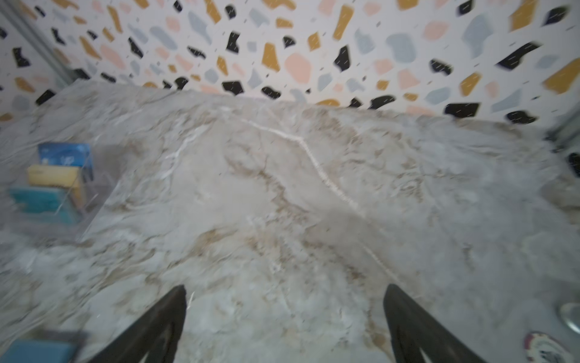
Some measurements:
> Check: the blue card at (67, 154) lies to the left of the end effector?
yes
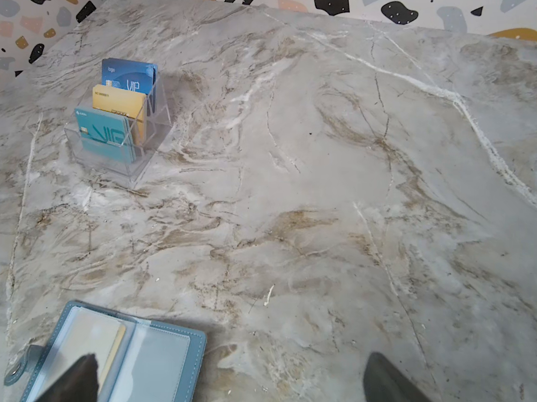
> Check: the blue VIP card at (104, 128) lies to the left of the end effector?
yes
